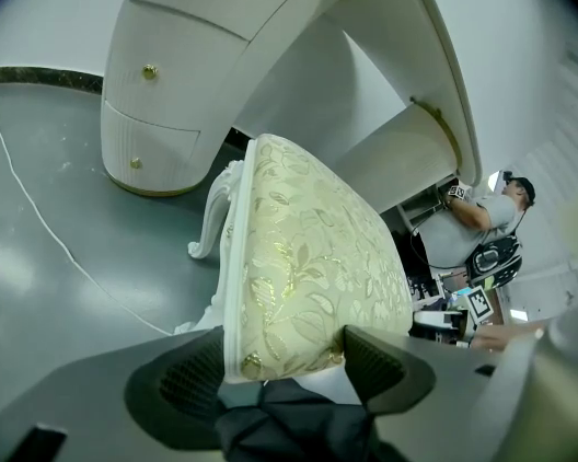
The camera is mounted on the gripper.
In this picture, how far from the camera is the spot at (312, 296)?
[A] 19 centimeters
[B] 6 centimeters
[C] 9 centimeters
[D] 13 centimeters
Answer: C
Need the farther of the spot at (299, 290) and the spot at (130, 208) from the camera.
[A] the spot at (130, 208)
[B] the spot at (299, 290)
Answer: A
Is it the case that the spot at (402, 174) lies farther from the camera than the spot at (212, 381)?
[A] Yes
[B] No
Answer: A
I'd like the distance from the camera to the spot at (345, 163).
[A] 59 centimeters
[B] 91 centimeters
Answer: A
